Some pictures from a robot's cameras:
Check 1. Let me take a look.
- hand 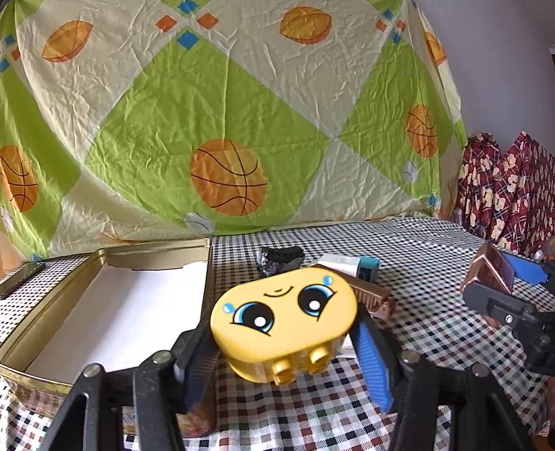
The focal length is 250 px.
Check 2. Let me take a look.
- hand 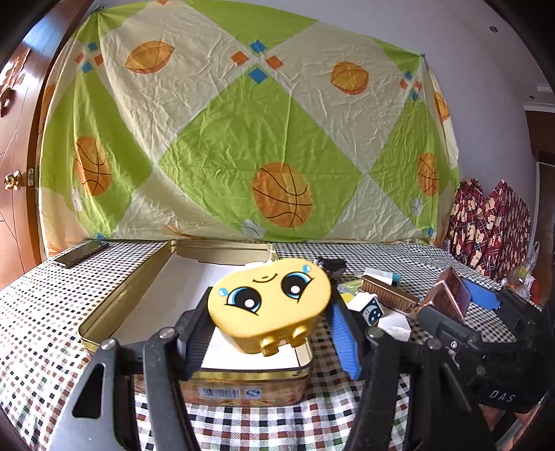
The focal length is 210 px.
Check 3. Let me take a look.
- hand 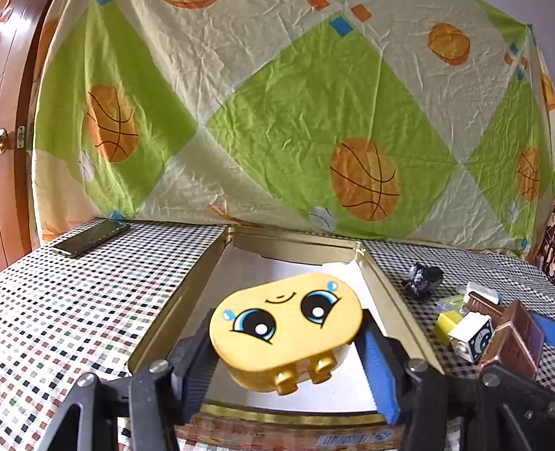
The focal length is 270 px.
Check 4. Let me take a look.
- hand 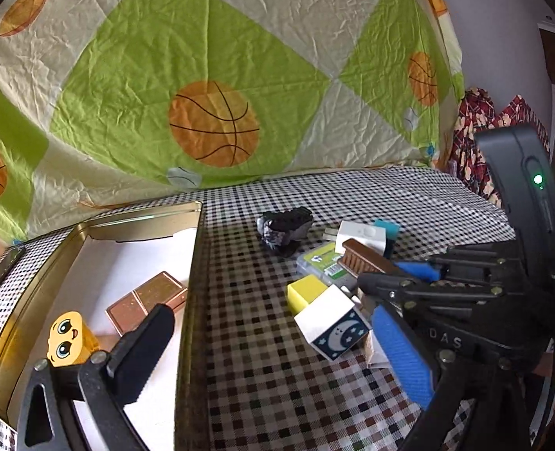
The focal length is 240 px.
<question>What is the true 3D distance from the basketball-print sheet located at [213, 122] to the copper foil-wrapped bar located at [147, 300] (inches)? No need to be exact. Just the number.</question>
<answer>12</answer>
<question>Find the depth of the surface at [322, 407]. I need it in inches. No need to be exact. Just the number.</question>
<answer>5</answer>
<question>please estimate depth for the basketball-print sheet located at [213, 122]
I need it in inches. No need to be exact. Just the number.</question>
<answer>14</answer>
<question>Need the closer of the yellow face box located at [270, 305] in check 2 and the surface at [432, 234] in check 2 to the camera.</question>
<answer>yellow face box located at [270, 305] in check 2</answer>
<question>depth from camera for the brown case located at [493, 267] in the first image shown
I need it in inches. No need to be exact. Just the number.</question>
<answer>5</answer>
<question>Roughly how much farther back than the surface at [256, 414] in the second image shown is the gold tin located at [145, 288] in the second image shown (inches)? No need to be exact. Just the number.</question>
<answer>5</answer>
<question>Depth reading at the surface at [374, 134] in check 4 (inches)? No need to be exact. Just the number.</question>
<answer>19</answer>
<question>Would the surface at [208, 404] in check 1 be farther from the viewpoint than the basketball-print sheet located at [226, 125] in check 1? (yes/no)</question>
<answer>No</answer>
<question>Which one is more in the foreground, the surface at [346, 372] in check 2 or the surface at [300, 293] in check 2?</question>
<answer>surface at [300, 293] in check 2</answer>
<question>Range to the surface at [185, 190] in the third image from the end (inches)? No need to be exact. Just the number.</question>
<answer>19</answer>
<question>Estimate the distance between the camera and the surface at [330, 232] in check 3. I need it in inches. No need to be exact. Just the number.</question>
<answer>21</answer>
